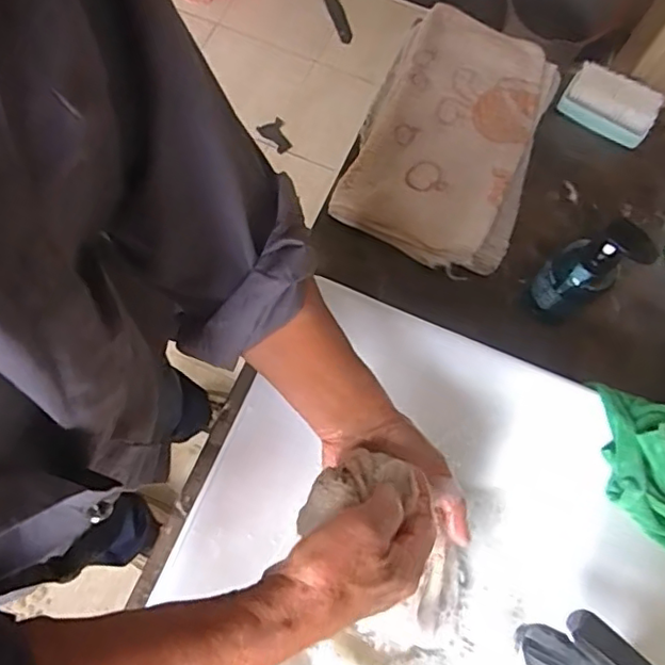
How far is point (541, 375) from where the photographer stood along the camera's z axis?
61.5 centimetres

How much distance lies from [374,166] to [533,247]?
23.4cm

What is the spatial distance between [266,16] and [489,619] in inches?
78.24

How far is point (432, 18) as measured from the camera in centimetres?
93.0

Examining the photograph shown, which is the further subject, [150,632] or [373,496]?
[373,496]

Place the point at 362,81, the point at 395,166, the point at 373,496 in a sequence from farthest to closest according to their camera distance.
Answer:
the point at 362,81 → the point at 395,166 → the point at 373,496

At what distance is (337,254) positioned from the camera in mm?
829

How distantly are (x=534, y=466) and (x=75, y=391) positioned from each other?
49.0 centimetres

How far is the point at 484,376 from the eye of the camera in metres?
0.626

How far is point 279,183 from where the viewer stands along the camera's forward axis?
410 millimetres

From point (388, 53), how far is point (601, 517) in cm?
183.0

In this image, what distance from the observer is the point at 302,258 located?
1.302 feet

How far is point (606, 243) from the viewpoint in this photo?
2.152 feet

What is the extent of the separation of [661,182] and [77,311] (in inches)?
35.73

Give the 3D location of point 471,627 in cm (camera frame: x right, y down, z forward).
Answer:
(12.6, 26.9, 58.5)

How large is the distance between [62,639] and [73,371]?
19.1 centimetres

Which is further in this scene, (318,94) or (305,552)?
(318,94)

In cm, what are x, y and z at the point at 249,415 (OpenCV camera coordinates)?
(-7.6, 7.6, 57.4)

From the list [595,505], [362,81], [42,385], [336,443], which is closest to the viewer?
[42,385]

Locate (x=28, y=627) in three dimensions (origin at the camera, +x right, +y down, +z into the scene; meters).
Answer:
(-0.176, 0.170, 0.355)

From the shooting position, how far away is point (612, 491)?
0.569 metres

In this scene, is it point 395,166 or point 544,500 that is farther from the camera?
point 395,166

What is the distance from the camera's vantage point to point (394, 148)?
821 millimetres
